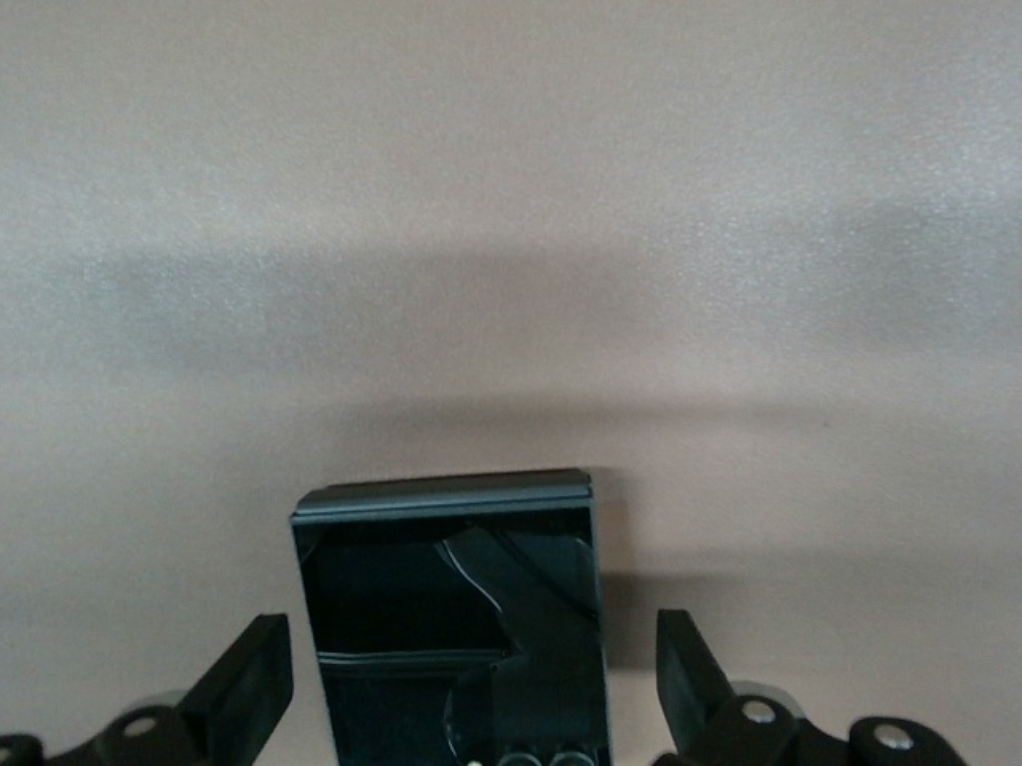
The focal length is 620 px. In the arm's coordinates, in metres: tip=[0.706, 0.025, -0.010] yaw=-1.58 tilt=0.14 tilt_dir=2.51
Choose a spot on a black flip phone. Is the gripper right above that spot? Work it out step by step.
Black flip phone: at (451, 613)
Where the gripper would land: (477, 623)
Offset right in the picture: about -0.003 m
Offset up in the picture: about 0.015 m
Picture right, in the arm's axes = (cos(yaw), sin(yaw)) = (cos(-1.58), sin(-1.58)) = (-0.009, -1.000)
Picture up, in the arm's axes = (-sin(yaw), cos(yaw)) = (1.000, -0.009)
Move = offset right * picture right + offset up * picture up = -0.003 * (-0.009, -1.000) + 0.015 * (1.000, -0.009) = (0.015, 0.003) m
Target = tip + move = (0.706, 0.025) + (0.015, 0.003) = (0.721, 0.028) m
Distance to move = sqrt(0.015^2 + 0.003^2) = 0.015 m
Lined up (within 0.02 m)? 0.015 < 0.02, so yes
